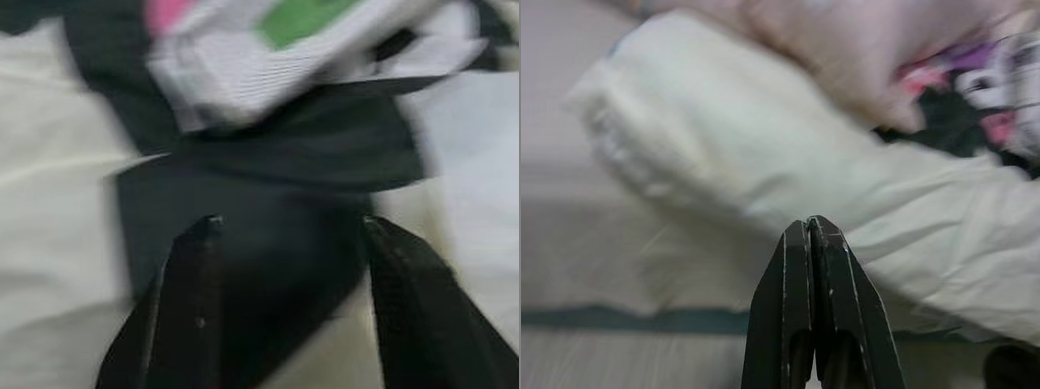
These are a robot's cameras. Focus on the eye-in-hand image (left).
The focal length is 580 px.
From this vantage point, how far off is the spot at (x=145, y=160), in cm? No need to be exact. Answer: about 14 cm
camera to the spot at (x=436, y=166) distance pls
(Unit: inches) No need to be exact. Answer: about 6 in
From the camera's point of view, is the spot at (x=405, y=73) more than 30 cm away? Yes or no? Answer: no
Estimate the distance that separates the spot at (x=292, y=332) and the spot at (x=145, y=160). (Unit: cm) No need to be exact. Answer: about 5 cm
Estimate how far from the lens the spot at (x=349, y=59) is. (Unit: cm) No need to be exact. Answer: about 16 cm
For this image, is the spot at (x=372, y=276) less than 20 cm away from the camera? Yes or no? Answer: yes
